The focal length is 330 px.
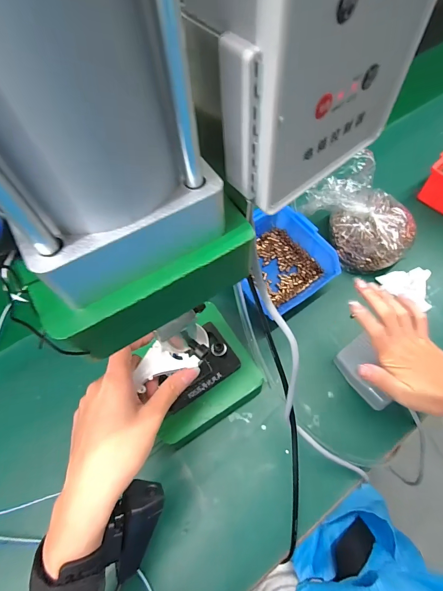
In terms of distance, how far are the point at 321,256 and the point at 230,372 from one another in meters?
0.203

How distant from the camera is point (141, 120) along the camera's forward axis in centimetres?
10.0

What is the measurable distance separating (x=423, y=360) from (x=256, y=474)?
0.728ft

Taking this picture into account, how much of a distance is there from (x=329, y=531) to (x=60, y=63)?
0.493 metres

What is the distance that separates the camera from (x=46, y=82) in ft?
0.256

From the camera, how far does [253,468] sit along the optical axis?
0.372 meters

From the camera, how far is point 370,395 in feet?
1.216

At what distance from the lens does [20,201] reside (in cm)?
9.9

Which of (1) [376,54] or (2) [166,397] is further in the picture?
(2) [166,397]

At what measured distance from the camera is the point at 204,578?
0.332m

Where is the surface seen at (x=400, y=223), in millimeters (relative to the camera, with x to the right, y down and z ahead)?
(251, -100, 444)

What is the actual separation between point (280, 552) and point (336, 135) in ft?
1.287

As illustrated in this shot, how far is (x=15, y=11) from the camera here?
0.067 metres

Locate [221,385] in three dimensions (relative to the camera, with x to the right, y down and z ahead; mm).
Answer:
(1, 100, 364)

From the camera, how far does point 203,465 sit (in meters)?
0.373

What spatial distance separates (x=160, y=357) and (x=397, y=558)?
14.58 inches

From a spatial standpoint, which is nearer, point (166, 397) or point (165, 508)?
point (166, 397)

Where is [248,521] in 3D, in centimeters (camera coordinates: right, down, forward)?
(3.1, 24.7, 35.4)

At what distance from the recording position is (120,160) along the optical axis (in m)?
0.101

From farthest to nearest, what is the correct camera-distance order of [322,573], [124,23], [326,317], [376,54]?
1. [326,317]
2. [322,573]
3. [376,54]
4. [124,23]

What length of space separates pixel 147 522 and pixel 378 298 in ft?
0.959

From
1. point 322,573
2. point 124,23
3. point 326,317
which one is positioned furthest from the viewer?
point 326,317

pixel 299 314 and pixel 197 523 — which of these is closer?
pixel 197 523
